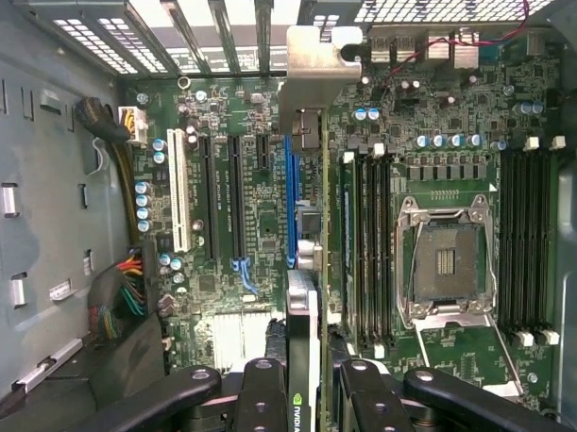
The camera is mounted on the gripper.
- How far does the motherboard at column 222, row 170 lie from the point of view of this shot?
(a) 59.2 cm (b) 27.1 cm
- (b) 27.1 cm
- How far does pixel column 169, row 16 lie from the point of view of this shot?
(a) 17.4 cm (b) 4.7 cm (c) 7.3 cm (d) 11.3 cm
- (a) 17.4 cm
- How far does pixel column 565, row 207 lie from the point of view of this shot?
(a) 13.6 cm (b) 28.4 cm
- (b) 28.4 cm
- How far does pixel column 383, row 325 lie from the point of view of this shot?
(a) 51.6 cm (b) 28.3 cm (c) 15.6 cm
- (b) 28.3 cm
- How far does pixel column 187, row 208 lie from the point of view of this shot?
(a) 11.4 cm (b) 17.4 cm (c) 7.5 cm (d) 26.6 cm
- (d) 26.6 cm
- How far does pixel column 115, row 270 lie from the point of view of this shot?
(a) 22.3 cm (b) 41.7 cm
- (a) 22.3 cm
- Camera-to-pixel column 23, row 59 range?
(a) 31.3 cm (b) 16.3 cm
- (b) 16.3 cm
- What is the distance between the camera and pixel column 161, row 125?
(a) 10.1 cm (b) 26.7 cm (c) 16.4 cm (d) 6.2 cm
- (b) 26.7 cm
